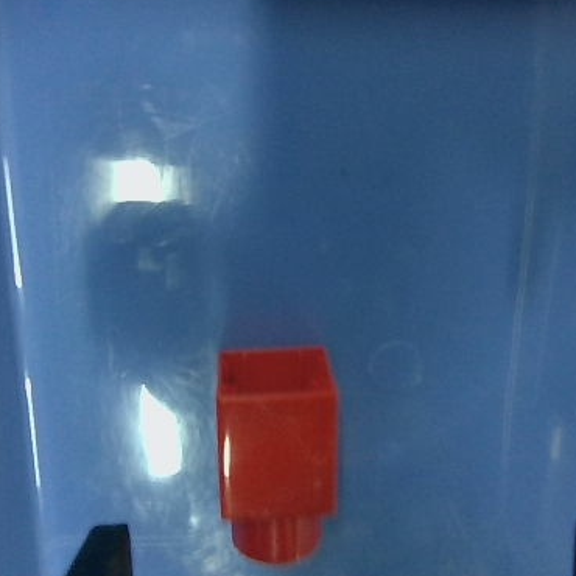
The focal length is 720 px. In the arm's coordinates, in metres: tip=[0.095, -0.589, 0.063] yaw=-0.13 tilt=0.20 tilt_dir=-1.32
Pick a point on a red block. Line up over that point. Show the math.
Red block: at (276, 403)
Going straight down, the gripper lands at: (329, 458)
Gap right in the image ≈ -0.013 m
Gap up in the image ≈ 0.016 m
Image right, in the arm's axes = (cos(yaw), sin(yaw)) = (cos(-0.13), sin(-0.13)) = (0.992, -0.130)
Image up, in the arm's axes = (-sin(yaw), cos(yaw)) = (0.130, 0.992)
Move = gap right · image right + gap up · image up = -0.013 · (0.992, -0.130) + 0.016 · (0.130, 0.992) = (-0.011, 0.018) m
Target = tip + move = (0.095, -0.589) + (-0.011, 0.018) = (0.084, -0.571) m
Distance to move = √((-0.011)² + 0.018²) = 0.021 m
Lined up to begin with (within 0.02 m)? 0.021 ≥ 0.02, so no
